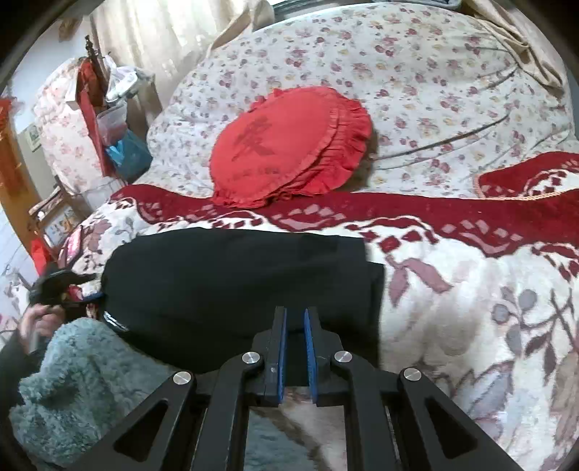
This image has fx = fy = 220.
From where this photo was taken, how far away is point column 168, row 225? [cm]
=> 51.9 centimeters
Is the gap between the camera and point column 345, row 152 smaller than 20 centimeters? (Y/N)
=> N
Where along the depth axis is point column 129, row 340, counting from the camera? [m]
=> 0.265 meters
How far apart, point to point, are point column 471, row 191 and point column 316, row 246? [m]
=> 0.377 meters
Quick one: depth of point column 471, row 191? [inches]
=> 13.0 inches
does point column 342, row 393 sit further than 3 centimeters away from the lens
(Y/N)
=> Y
